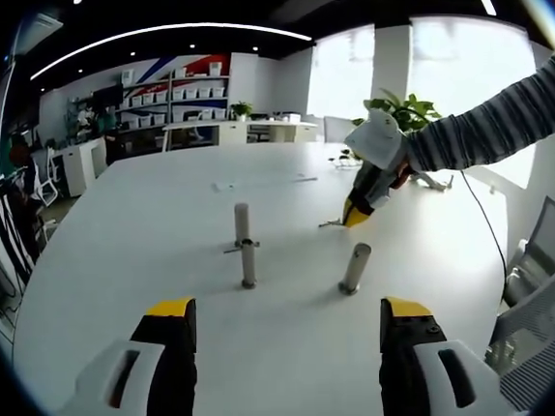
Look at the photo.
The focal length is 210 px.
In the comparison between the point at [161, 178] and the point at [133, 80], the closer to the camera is the point at [161, 178].
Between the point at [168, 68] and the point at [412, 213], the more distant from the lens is the point at [168, 68].
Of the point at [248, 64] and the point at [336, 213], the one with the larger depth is the point at [248, 64].
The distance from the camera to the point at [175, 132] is 4.0 metres.
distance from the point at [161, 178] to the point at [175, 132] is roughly 4.2 metres
